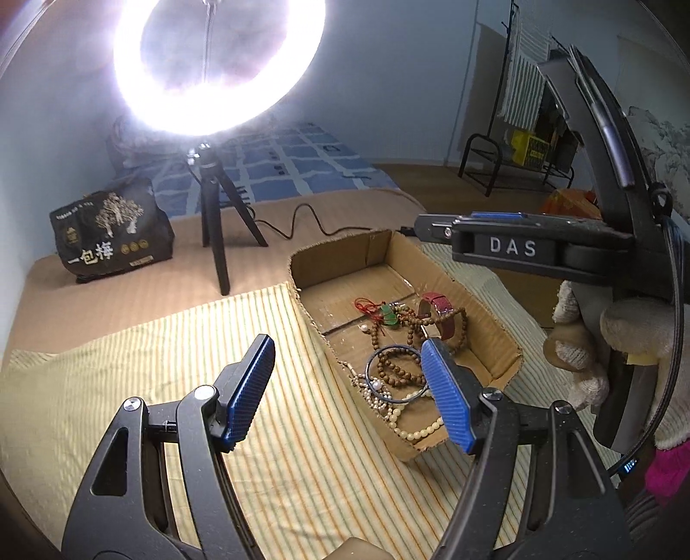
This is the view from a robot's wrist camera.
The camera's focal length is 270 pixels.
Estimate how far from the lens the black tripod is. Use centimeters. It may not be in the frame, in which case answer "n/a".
32.9 cm

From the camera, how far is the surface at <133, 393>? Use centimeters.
20.8 cm

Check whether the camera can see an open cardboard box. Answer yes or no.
Yes

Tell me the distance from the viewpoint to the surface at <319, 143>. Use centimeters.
98.6 cm

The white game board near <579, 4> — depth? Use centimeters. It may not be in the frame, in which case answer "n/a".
n/a

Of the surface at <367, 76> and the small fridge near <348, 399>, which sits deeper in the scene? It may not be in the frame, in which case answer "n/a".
n/a

